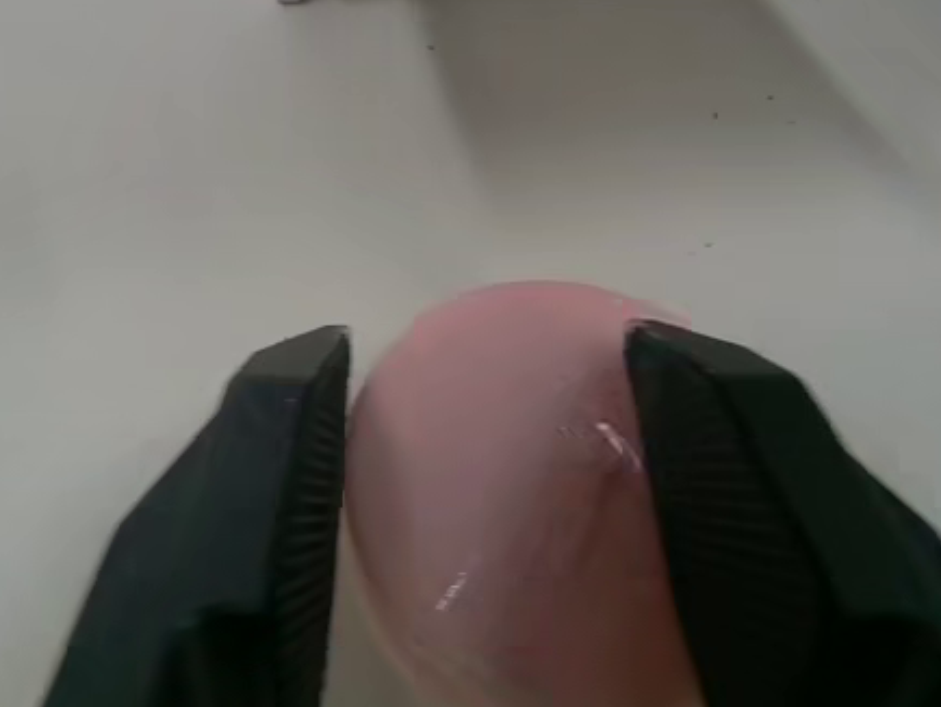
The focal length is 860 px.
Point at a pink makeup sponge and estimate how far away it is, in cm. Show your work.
Pixel: (514, 525)
Opposite edges: (353, 539), (650, 508)
Size in the image = √((650 − 353)² + (539 − 508)²) = 299 px
True size ≈ 3.0 cm
Depth = focal length × true size / size in the image = 860 × 3.0 / 299 = 8.6 cm
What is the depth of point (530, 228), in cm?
14.0
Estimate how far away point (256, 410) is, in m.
0.071
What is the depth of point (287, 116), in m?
0.158
